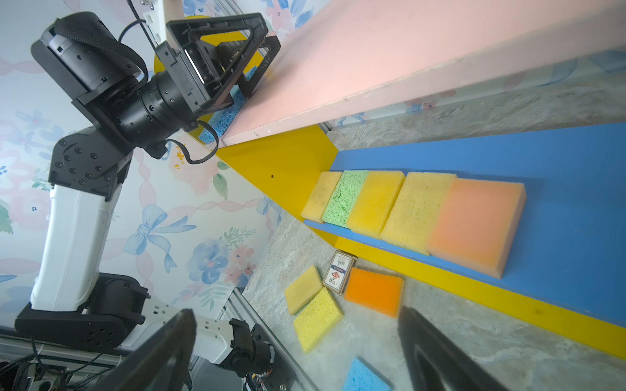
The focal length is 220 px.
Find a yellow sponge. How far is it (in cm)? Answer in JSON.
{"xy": [383, 182], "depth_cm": 37.8}
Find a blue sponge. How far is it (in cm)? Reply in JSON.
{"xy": [220, 121], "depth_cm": 31.1}
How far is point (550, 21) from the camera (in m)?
0.061
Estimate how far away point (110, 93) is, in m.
0.241
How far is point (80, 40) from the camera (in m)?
0.208
